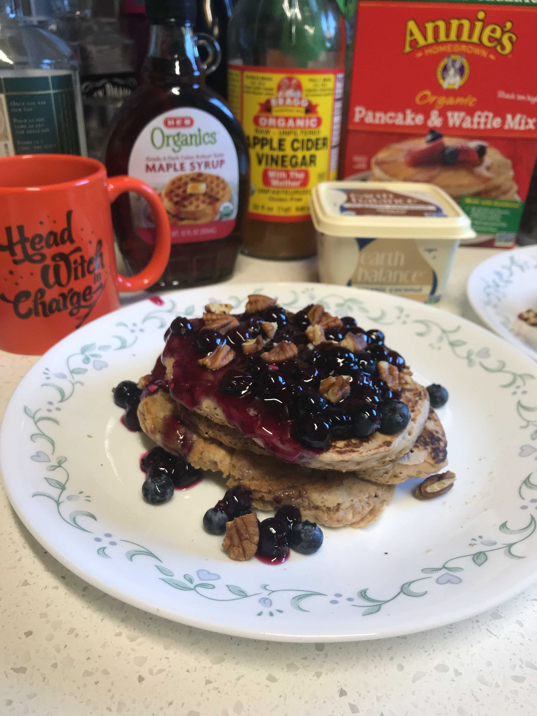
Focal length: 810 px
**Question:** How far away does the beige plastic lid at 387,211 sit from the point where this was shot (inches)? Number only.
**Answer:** 20.9

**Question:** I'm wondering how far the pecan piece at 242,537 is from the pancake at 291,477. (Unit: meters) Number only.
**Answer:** 0.042

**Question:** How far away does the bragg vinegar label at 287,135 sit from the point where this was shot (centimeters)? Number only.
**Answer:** 56.2

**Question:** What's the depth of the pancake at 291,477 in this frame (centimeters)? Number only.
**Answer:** 37.2

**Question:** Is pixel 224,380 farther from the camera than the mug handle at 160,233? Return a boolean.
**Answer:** False

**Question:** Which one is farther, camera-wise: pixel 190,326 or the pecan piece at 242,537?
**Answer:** pixel 190,326

